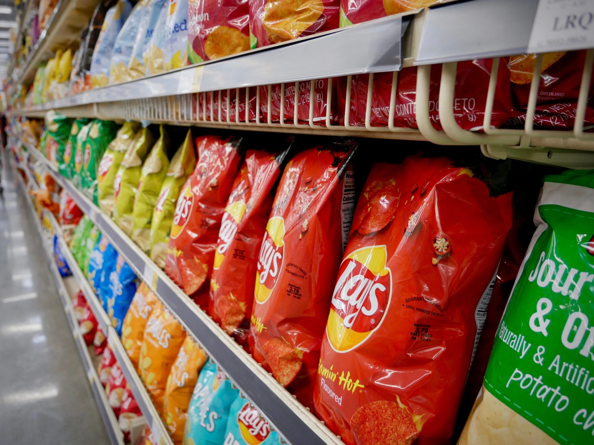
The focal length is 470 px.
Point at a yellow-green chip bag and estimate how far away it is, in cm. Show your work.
Pixel: (170, 200)
Edges: (153, 259), (189, 130)
Span in pixels = sqrt((189 - 153)^2 + (259 - 130)^2) = 134 px
Actual span: about 27.4 cm
Depth = focal length * actual span / span in pixels = 470 * 27.4 / 134 = 96.1 cm
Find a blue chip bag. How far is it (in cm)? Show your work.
Pixel: (120, 292)
Edges: (117, 334), (123, 257)
Span in pixels = sqrt((123 - 117)^2 + (334 - 257)^2) = 77 px
Actual span: about 19.9 cm
Depth = focal length * actual span / span in pixels = 470 * 19.9 / 77 = 121.5 cm
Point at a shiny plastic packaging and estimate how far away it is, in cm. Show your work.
Pixel: (300, 264)
Edges: (279, 381), (324, 146)
Span in pixels = sqrt((324 - 279)^2 + (381 - 146)^2) = 239 px
Actual span: about 30.7 cm
Depth = focal length * actual span / span in pixels = 470 * 30.7 / 239 = 60.4 cm
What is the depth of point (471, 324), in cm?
49.5
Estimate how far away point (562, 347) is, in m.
0.40
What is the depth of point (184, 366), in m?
0.85
